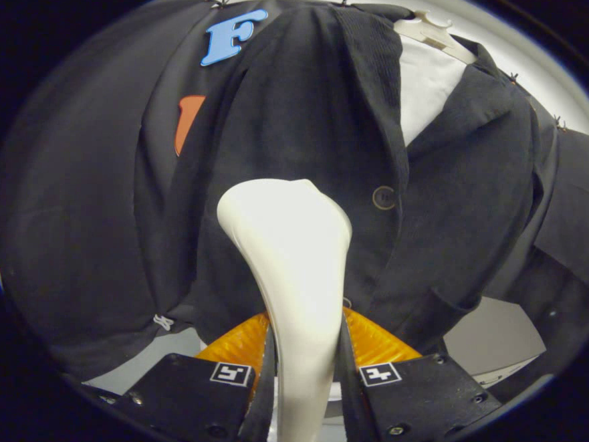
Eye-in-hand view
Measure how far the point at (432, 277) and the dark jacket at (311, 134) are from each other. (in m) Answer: Just about 0.183m.
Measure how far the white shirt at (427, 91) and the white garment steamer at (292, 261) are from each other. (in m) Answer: Just about 0.209m.
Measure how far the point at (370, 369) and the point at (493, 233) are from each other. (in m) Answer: Just about 0.200m.
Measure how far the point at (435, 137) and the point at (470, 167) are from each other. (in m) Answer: Just about 0.053m.
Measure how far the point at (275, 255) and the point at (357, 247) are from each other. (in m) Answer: Just about 0.080m.
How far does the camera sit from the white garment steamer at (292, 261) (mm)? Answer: 118mm from the camera.
